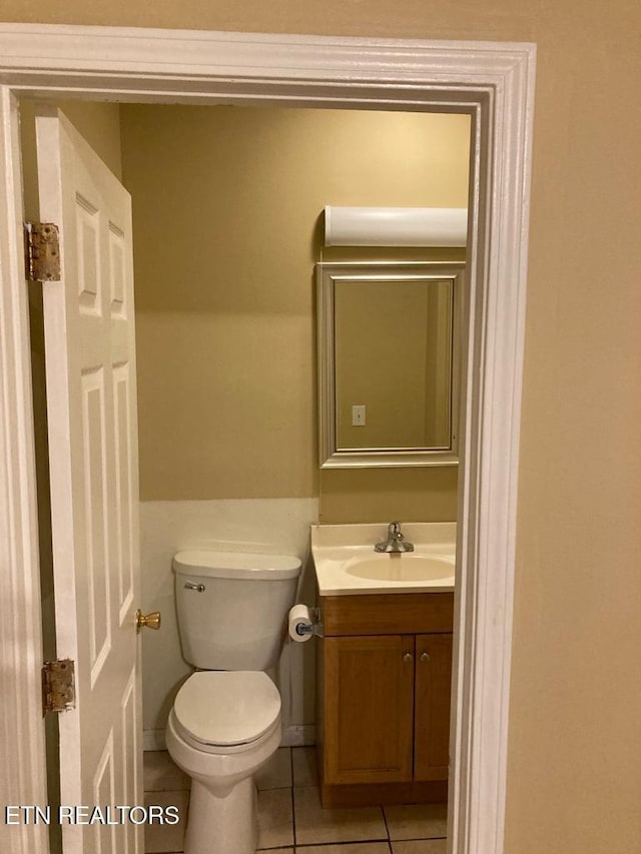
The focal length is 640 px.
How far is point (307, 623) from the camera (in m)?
2.096
